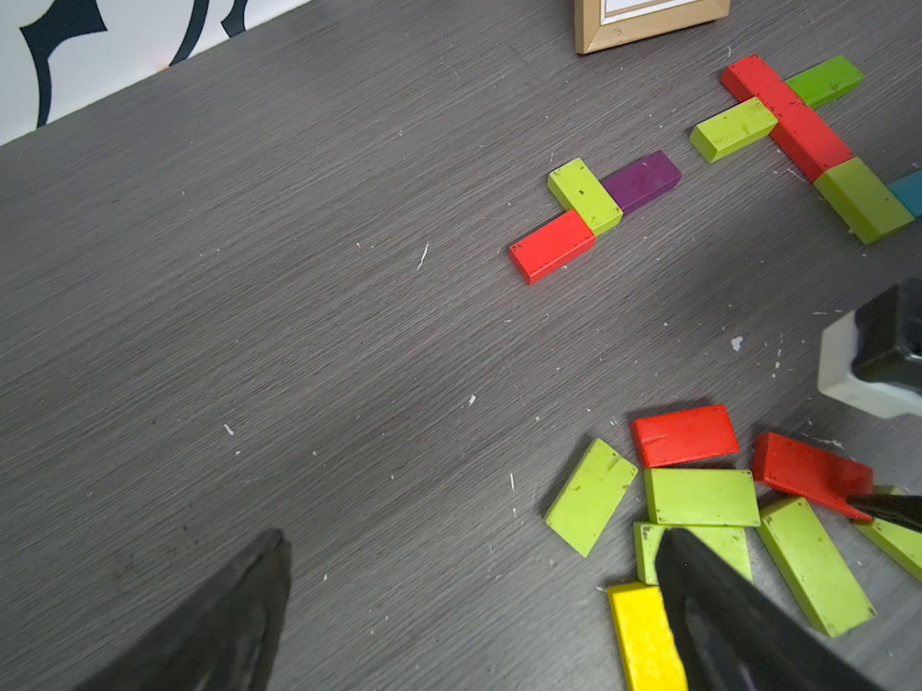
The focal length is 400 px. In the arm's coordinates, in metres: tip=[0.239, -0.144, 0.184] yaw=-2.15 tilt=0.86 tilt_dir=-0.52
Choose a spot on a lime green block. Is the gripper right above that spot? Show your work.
Lime green block: pixel (832, 598)
Going straight down, the gripper lands at: (487, 524)
Offset right in the image ≈ 0.189 m
Offset up in the image ≈ -0.035 m
Image right, in the arm's axes = (cos(yaw), sin(yaw)) = (cos(-2.15), sin(-2.15)) = (-0.547, -0.837)
Image up, in the arm's axes = (-sin(yaw), cos(yaw)) = (0.837, -0.547)
Move = offset right × image right + offset up × image up = 0.189 × (-0.547, -0.837) + (-0.035) × (0.837, -0.547) = (-0.133, -0.139) m
New position = tip + move = (0.239, -0.144) + (-0.133, -0.139) = (0.106, -0.283) m
Distance to move = √((-0.133)² + (-0.139)²) = 0.192 m
Lined up (within 0.02 m)? 0.192 ≥ 0.02, so no
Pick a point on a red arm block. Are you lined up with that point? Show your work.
Red arm block: pixel (560, 239)
Going straight down, the gripper lands at: (487, 524)
Offset right in the image ≈ 0.060 m
Offset up in the image ≈ 0.185 m
Image right, in the arm's axes = (cos(yaw), sin(yaw)) = (cos(-2.15), sin(-2.15)) = (-0.547, -0.837)
Image up, in the arm's axes = (-sin(yaw), cos(yaw)) = (0.837, -0.547)
Move = offset right × image right + offset up × image up = 0.060 × (-0.547, -0.837) + 0.185 × (0.837, -0.547) = (0.122, -0.151) m
New position = tip + move = (0.239, -0.144) + (0.122, -0.151) = (0.361, -0.295) m
Distance to move = √(0.122² + (-0.151)²) = 0.194 m
Lined up (within 0.02 m)? 0.194 ≥ 0.02, so no
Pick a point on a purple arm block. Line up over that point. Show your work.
Purple arm block: pixel (639, 183)
Going straight down, the gripper lands at: (487, 524)
Offset right in the image ≈ 0.125 m
Offset up in the image ≈ 0.230 m
Image right, in the arm's axes = (cos(yaw), sin(yaw)) = (cos(-2.15), sin(-2.15)) = (-0.547, -0.837)
Image up, in the arm's axes = (-sin(yaw), cos(yaw)) = (0.837, -0.547)
Move = offset right × image right + offset up × image up = 0.125 × (-0.547, -0.837) + 0.230 × (0.837, -0.547) = (0.124, -0.230) m
New position = tip + move = (0.239, -0.144) + (0.124, -0.230) = (0.363, -0.374) m
Distance to move = √(0.124² + (-0.230)²) = 0.261 m
Already lined up (within 0.02 m)? 0.261 ≥ 0.02, so no
